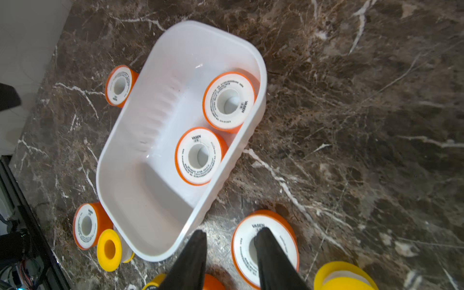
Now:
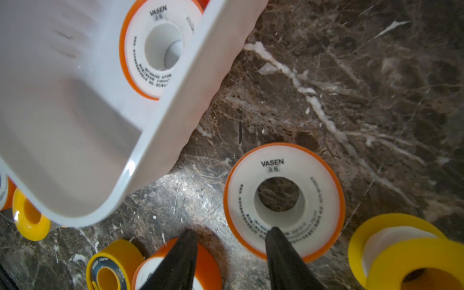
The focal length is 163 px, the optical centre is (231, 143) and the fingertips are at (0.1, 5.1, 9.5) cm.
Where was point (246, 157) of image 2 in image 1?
[244, 221]
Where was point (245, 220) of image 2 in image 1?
[244, 262]
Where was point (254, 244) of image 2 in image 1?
[251, 279]
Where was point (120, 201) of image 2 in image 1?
[177, 248]
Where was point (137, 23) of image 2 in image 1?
[185, 142]
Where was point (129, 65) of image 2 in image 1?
[179, 164]
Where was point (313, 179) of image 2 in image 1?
[281, 237]
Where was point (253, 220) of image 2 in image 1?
[249, 261]
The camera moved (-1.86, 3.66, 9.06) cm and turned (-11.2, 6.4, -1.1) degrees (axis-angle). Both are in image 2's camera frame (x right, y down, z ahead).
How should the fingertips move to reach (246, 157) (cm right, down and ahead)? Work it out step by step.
In image 1: (244, 221)
Lens distortion: small, but non-square pixels can throw off triangulation
Depth ≈ 10.6 cm
Right of the camera = (x - centre x) * depth / focal length = (246 - 231) * 10.6 / 163 = 1.0 cm
Down from the camera = (y - centre y) * depth / focal length = (157 - 143) * 10.6 / 163 = 0.9 cm
Offset = (right, down, depth) - fingertips = (1.0, 0.9, 10.6) - (0.1, 5.1, 9.5) = (0.9, -4.2, 1.1) cm
Would the fingertips close on that exact spot? no
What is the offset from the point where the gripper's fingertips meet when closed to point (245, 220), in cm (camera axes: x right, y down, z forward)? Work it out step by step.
In image 1: (244, 262)
Lens distortion: small
Without the rotation = (244, 262) rotated by (11.2, -6.4, 1.1) degrees = (224, 219)
Parallax in x = 224 - 245 = -21 px
Pixels from centre = 224 - 231 = -7 px
Depth = (focal length * move right - pixels from centre * move ahead) / parallax = (163 * (-1.86) - (-7) * 9.06) / (-21) = (-303.18 - (-63.42)) / (-21) = -239.76 / (-21) = 11.4 cm
Right of the camera ≈ 1.0 cm
Down from the camera ≈ 5.0 cm
Offset = (right, down, depth) - fingertips = (1.0, 5.0, 11.4) - (0.1, 5.1, 9.5) = (0.9, -0.1, 1.9) cm
Would the fingertips close on that exact spot? no
